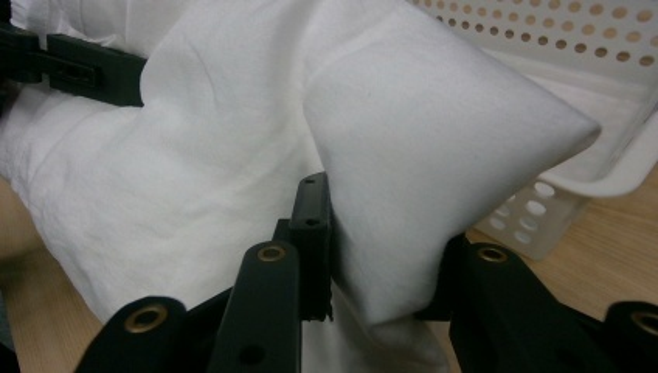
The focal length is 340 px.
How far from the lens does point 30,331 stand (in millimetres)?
244

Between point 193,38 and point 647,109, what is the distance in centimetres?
31.0

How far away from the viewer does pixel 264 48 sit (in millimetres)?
117

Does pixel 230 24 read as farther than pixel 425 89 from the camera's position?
Yes

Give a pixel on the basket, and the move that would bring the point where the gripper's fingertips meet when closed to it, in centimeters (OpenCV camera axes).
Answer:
(590,86), offset (20.9, -8.9, 16.6)

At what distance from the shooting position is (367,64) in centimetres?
9.3

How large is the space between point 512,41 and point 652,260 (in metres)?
0.213

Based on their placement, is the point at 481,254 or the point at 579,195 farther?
the point at 579,195

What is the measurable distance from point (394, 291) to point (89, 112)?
170 mm

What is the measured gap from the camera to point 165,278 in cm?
11.6

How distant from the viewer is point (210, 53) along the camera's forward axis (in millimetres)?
135

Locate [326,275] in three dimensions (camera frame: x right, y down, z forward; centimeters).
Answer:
(0.0, 2.1, 7.9)

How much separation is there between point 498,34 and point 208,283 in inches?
13.27

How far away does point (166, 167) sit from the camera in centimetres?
13.6

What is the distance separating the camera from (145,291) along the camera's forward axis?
11.7 cm

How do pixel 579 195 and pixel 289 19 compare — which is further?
pixel 579 195

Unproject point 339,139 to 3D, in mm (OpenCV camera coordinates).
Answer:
(3, -13, 95)

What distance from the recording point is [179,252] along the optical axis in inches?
4.76
